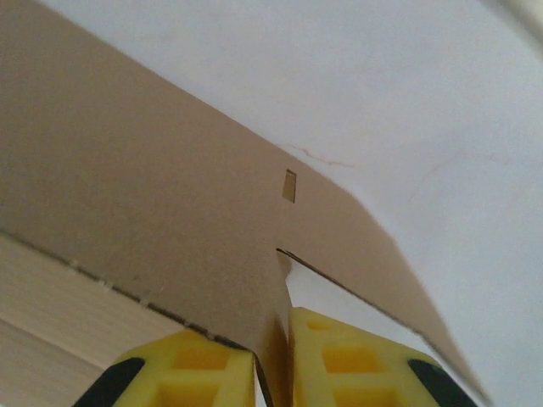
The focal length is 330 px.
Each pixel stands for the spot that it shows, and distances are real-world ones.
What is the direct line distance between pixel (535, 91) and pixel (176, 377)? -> approx. 0.425 m
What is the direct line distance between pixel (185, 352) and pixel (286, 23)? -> approx. 0.285 m
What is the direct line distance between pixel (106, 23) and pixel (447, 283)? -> approx. 0.368 m
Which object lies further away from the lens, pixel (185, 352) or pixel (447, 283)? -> pixel (447, 283)
